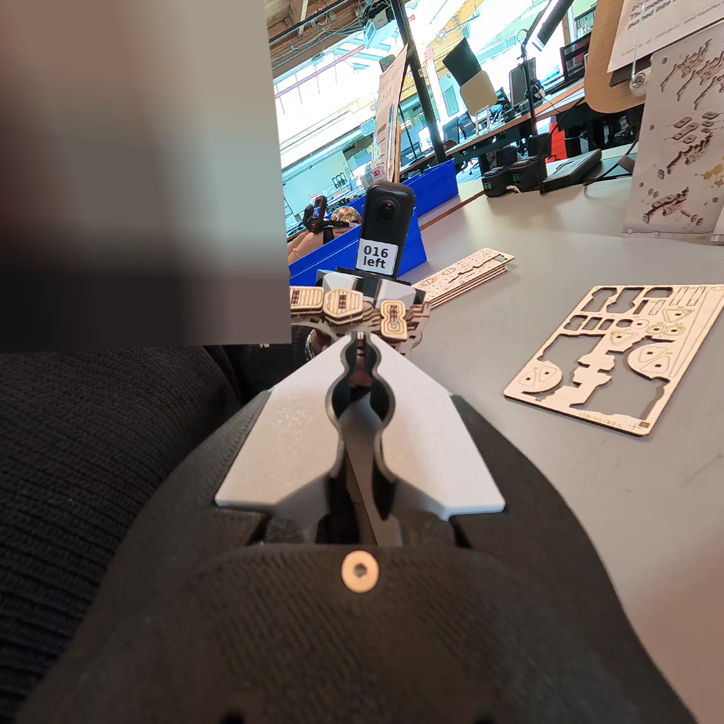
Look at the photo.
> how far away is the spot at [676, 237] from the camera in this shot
0.310m
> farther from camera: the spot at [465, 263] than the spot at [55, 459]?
yes
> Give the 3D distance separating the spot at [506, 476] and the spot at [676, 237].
0.405m
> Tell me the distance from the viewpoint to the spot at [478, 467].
0.072m
